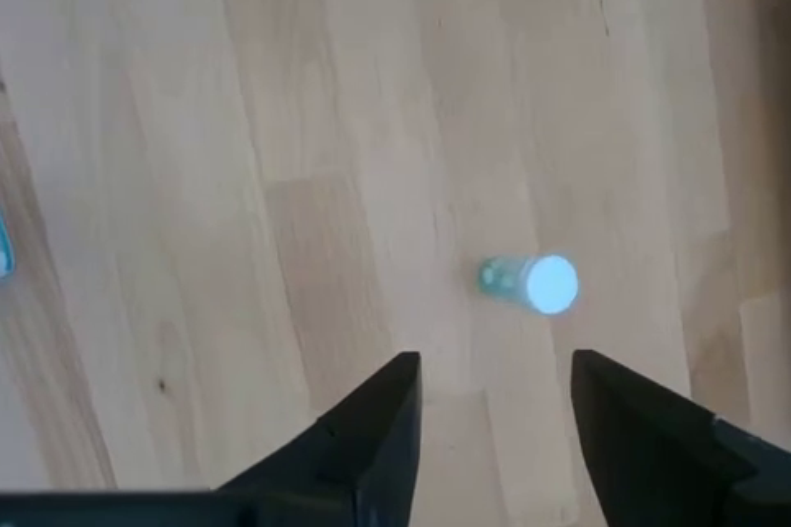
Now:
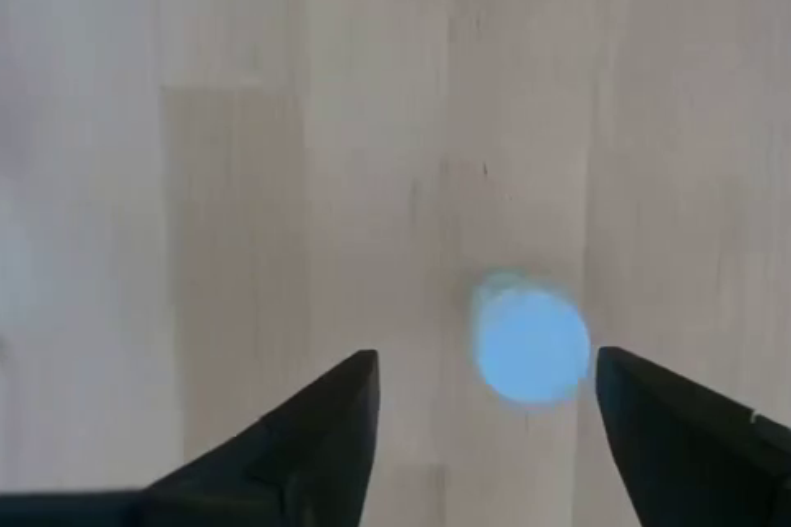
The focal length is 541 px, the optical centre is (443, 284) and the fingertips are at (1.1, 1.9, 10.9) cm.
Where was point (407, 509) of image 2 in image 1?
[466, 426]
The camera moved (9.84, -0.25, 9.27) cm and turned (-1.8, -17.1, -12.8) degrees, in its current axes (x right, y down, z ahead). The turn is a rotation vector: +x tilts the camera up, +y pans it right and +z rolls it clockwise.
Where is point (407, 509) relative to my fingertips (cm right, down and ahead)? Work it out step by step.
In image 1: (466, 426)
Lens distortion: small
With the camera's turn undone = (466, 426) rotated by (1.8, 17.1, 12.8) degrees = (600, 435)
Parallax in x = 600 − 407 = 193 px
Pixels from centre = 600 − 443 = 157 px
Depth = (focal length × move right − pixels from centre × move ahead) / parallax = (541 × 9.84 − 157 × 9.27) / 193 = (5323.44 − 1455.39) / 193 = 3868.05 / 193 = 20.0 cm
Right of the camera = (x − centre x) × depth / focal length = (407 − 443) × 20.0 / 541 = -1.3 cm
Down from the camera = (y − centre y) × depth / focal length = (509 − 284) × 20.0 / 541 = 8.3 cm
From the fingertips = (right, down, depth) − fingertips = (-1.3, 8.3, 20.0) − (1.1, 1.9, 10.9) = (-2.4, 6.4, 9.1) cm
Between the fingers? no
